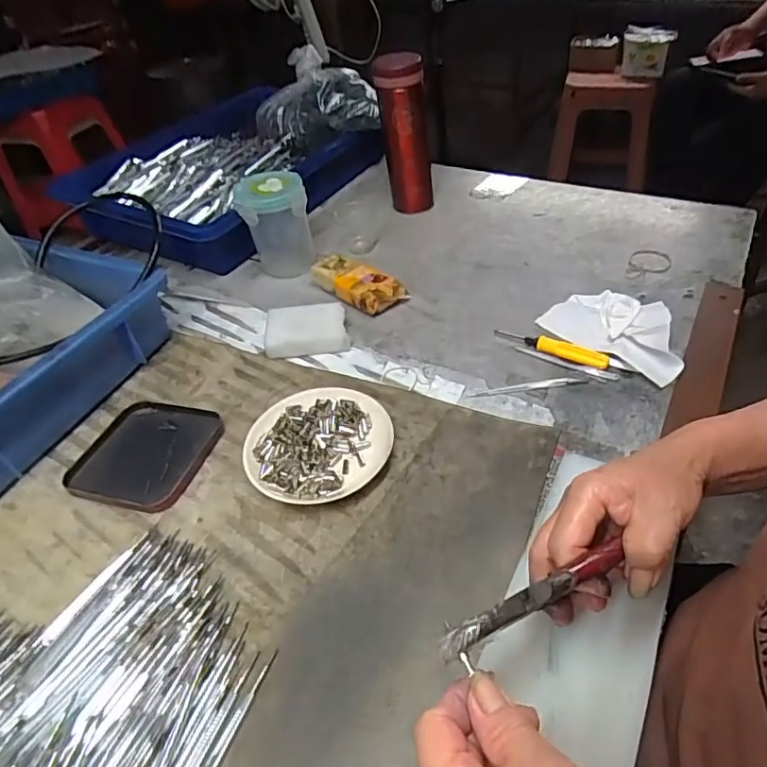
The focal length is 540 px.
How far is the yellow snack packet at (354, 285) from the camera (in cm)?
61.9
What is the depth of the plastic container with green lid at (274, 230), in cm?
64.8
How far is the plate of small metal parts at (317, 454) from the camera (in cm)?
45.5
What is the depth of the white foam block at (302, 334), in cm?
56.9
